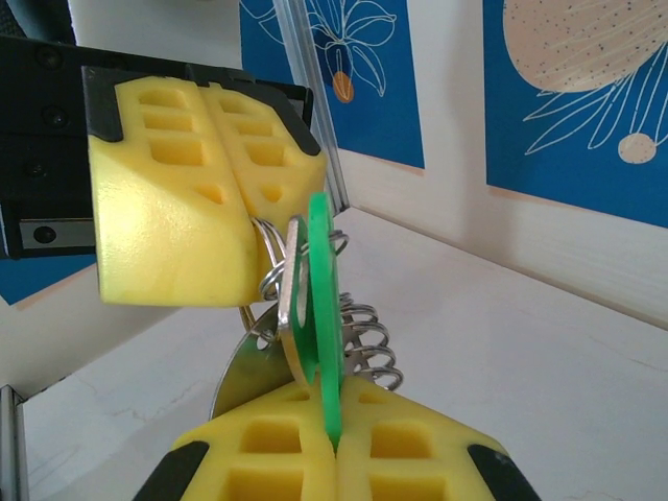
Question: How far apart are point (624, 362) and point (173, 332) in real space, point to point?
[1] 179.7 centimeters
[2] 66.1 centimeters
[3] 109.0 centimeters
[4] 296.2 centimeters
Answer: 2

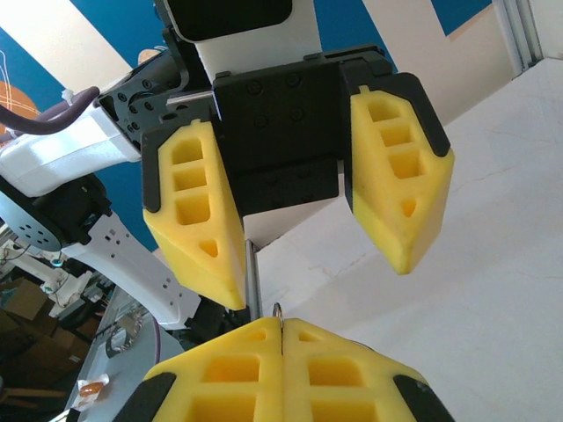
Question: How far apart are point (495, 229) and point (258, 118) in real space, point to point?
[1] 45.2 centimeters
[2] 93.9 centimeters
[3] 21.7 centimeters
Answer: 1

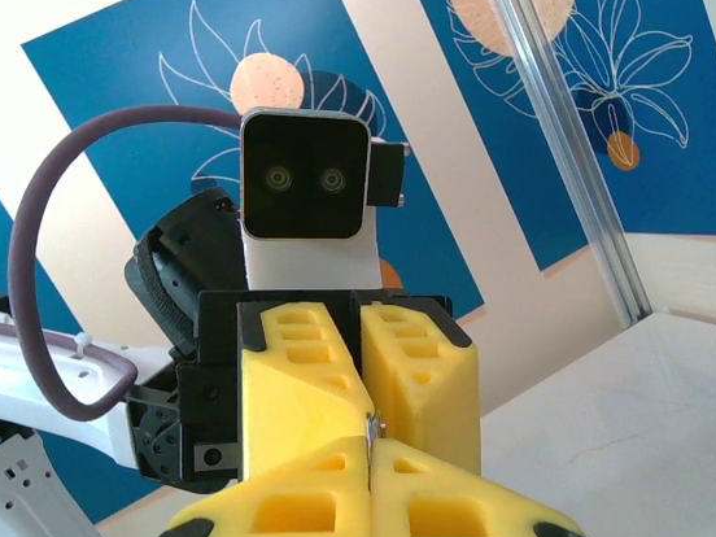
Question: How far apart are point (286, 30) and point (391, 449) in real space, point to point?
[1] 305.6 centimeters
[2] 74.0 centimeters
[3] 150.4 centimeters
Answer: 2

